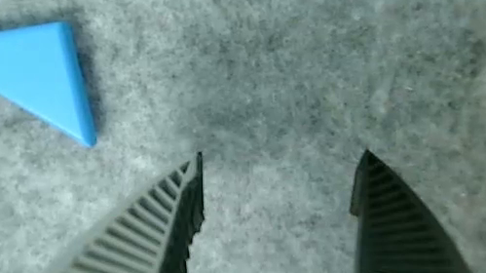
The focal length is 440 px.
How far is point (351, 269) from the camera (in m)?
0.13
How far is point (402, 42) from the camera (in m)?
0.12
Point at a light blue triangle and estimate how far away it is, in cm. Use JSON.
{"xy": [33, 74], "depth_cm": 11.2}
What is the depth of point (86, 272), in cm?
8.2
